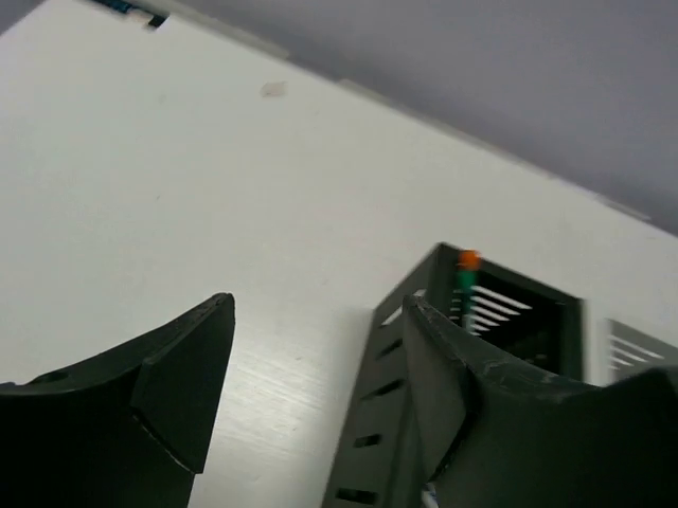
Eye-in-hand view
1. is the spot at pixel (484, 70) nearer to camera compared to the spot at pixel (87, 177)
No
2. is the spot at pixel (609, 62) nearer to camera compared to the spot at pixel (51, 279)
No
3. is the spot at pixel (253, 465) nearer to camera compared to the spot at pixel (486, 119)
Yes
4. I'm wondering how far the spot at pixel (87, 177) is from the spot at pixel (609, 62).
0.535 m
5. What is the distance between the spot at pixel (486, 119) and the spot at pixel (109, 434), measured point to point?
0.558 m
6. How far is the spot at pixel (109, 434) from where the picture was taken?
0.069 m
